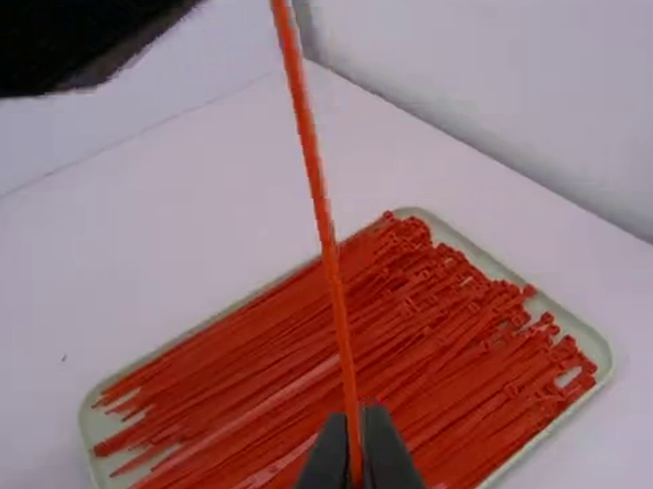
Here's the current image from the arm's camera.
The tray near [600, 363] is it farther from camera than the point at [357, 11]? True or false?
false
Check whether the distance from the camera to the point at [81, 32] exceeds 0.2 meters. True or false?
false
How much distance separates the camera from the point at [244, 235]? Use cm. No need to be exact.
about 58 centimeters
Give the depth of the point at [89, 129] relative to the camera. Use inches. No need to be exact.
about 29 inches
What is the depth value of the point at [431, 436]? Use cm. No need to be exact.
about 37 centimeters
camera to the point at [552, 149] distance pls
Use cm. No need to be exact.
about 55 centimeters
